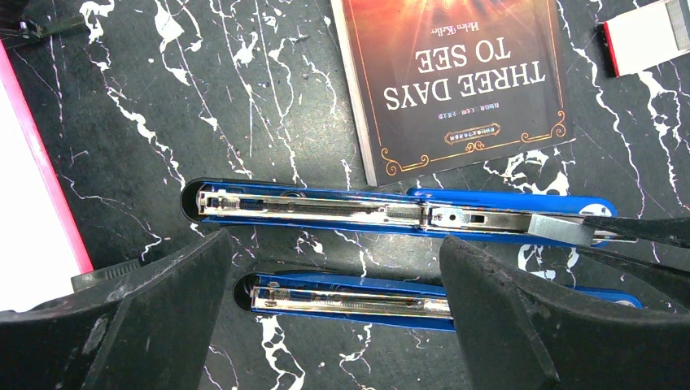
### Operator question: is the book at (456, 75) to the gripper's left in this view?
no

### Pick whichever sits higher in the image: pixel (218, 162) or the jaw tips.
pixel (218, 162)

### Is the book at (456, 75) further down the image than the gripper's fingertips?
no

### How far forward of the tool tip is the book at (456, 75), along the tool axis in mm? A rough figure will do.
119 millimetres

